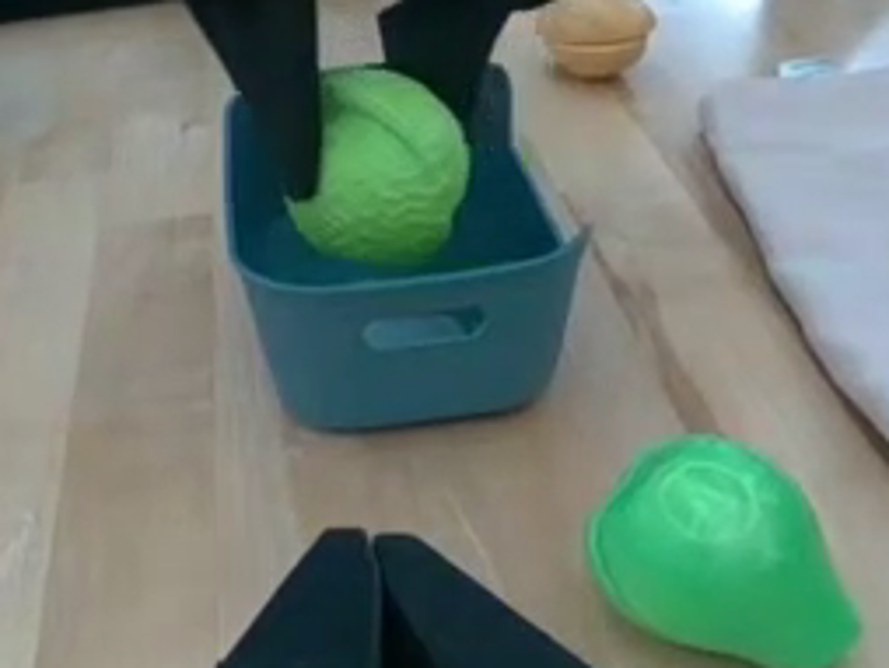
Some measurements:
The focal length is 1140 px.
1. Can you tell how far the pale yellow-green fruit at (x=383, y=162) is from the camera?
31 cm
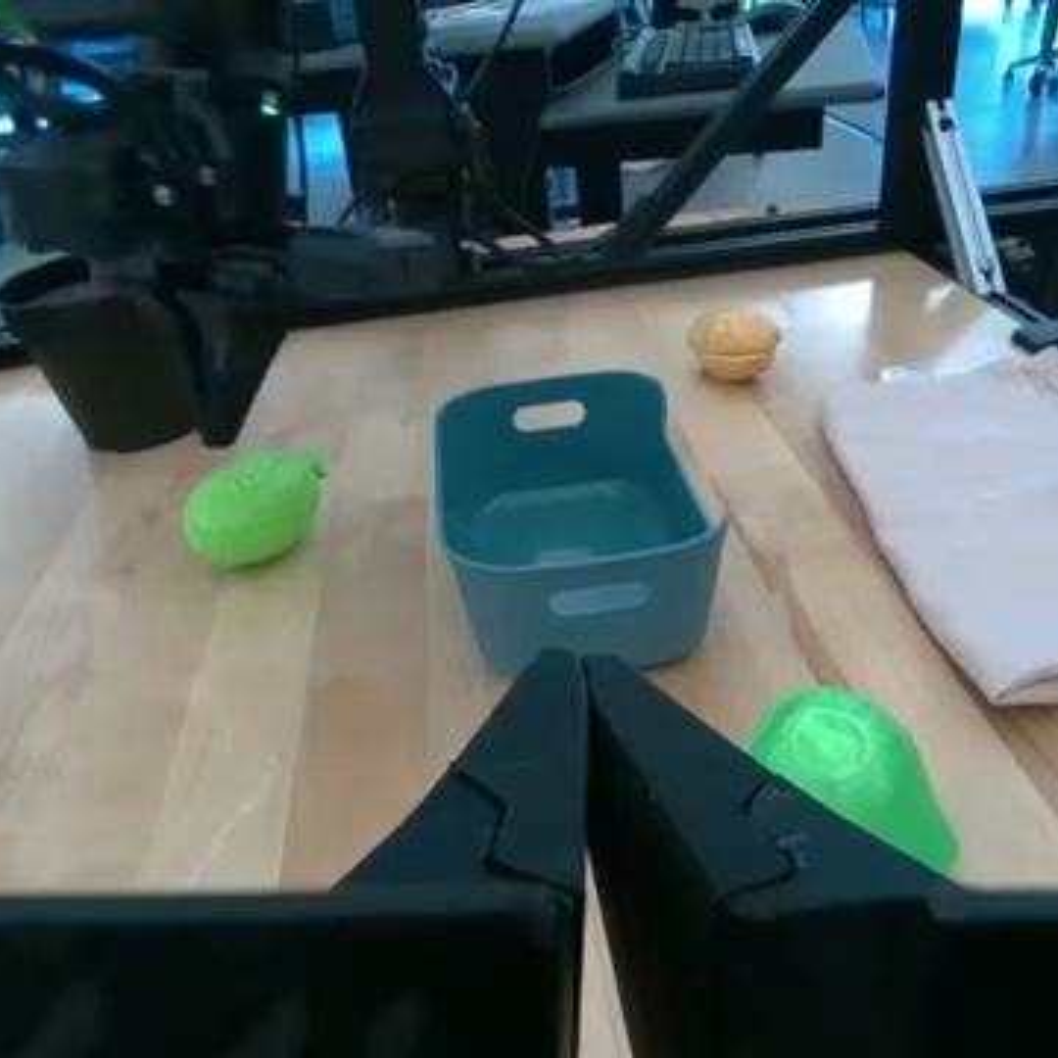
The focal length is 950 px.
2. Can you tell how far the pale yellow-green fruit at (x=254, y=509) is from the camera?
43 cm
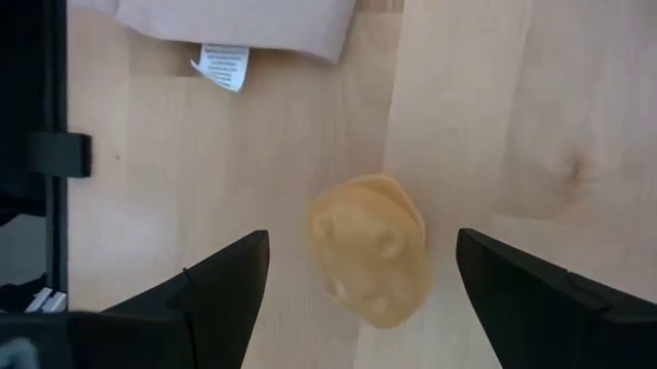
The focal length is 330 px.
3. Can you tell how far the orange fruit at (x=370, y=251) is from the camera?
12 cm
